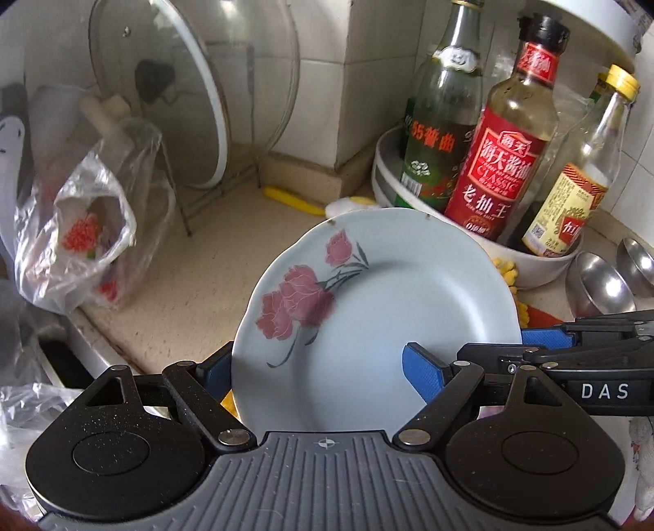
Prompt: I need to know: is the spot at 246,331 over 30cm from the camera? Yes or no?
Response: no

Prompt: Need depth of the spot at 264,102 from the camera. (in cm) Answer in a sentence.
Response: The range from the camera to the spot at 264,102 is 27.3cm.

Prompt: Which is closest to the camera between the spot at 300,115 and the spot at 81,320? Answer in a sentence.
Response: Measured from the camera, the closer of the spot at 300,115 and the spot at 81,320 is the spot at 81,320.

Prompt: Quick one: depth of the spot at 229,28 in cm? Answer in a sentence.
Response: The spot at 229,28 lies at roughly 19.4cm from the camera.

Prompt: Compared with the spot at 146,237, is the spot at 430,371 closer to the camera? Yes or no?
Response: yes

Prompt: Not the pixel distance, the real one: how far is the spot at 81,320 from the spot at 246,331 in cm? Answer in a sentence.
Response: The segment joining the spot at 81,320 and the spot at 246,331 has a length of 21.7cm.

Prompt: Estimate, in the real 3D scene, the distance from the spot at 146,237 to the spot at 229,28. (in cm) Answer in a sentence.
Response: Taking depth into account, the spot at 146,237 and the spot at 229,28 are 20.9cm apart.

